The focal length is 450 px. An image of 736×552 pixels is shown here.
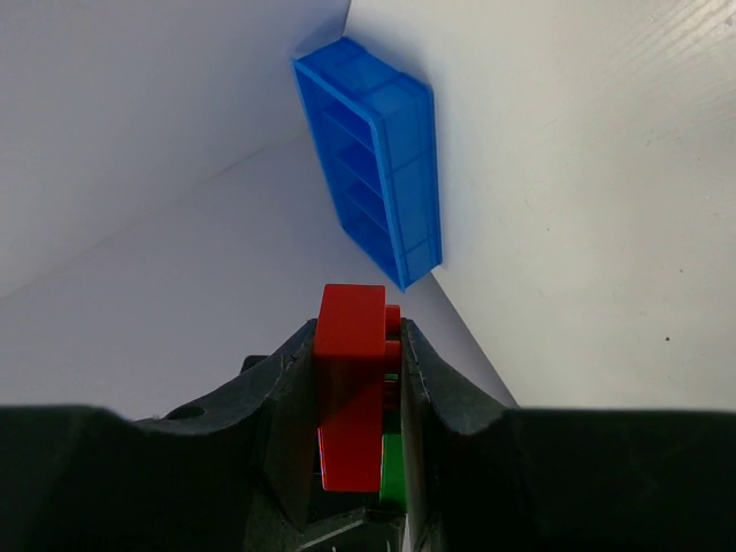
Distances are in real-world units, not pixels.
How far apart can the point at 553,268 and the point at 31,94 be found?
52.9cm

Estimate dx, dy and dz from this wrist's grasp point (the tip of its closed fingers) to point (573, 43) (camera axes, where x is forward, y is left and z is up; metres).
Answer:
(0.172, -0.146, 0.184)

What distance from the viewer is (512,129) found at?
0.43 m

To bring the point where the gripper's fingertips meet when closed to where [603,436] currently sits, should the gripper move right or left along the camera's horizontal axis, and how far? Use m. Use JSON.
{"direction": "right", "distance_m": 0.022}

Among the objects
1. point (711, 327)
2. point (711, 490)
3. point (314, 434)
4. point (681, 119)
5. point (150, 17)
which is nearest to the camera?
point (711, 490)

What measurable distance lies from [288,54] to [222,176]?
30.7cm

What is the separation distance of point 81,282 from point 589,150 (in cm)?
78.4

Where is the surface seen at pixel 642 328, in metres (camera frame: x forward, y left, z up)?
(0.432, -0.256, -0.053)

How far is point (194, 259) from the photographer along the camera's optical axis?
0.80 meters

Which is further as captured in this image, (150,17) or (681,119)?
(150,17)

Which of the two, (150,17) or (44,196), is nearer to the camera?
(150,17)

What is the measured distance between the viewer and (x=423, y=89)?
0.50 metres

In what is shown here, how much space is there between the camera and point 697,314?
36.5 cm

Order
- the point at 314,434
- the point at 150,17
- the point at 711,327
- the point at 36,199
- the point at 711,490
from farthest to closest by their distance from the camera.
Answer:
the point at 36,199, the point at 150,17, the point at 711,327, the point at 314,434, the point at 711,490

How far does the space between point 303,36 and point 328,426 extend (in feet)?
1.82

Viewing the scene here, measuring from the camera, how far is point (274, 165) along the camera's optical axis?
840 millimetres

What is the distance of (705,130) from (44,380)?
909 millimetres

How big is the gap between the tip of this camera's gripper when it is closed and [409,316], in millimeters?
712

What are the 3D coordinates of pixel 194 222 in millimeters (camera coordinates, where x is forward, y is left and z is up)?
(800, 324, 90)

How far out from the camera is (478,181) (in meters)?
0.53

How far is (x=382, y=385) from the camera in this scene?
124mm

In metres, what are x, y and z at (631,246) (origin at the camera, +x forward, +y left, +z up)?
(0.385, -0.219, 0.023)

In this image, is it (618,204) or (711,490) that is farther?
(618,204)

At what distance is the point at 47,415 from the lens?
1.35 inches

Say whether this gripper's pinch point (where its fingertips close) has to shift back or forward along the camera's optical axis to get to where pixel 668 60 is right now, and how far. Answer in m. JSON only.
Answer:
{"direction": "forward", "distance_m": 0.124}

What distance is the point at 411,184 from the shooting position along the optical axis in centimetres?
58.3

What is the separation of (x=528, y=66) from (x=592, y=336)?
1.004ft
